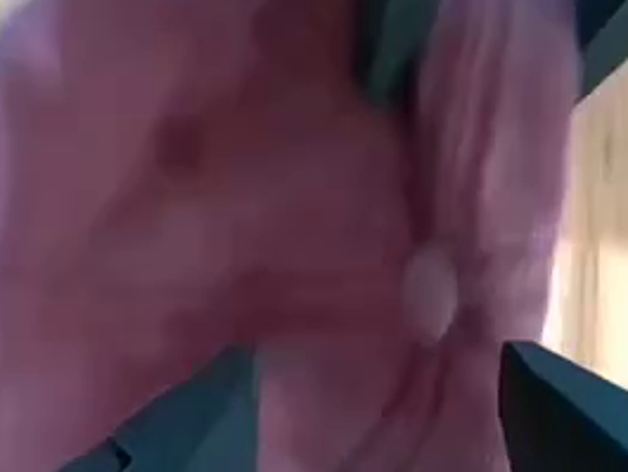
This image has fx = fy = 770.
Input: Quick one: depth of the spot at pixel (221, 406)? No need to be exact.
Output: That's 8 centimeters.
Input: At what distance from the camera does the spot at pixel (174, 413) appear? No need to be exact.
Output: 8 centimeters from the camera.
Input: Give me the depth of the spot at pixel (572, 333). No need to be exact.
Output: It's about 23 centimeters away.
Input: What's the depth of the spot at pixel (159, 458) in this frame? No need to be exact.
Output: It's roughly 7 centimeters from the lens.
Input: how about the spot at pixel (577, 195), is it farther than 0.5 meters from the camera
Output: No
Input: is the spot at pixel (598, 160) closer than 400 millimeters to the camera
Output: Yes
